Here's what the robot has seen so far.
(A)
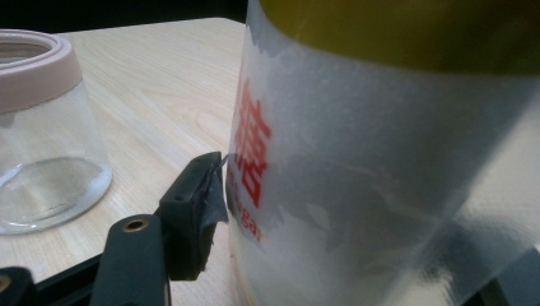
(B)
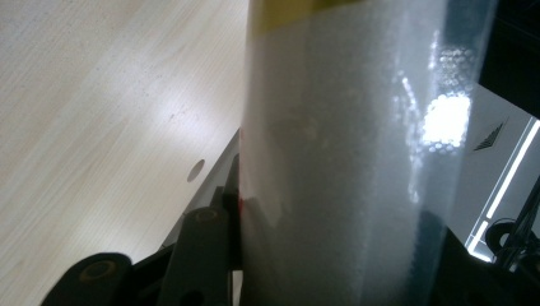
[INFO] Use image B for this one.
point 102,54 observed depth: 19.2 cm.
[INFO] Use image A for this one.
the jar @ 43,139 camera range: 13.8 cm.
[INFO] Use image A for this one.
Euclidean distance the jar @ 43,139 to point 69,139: 1.2 cm.
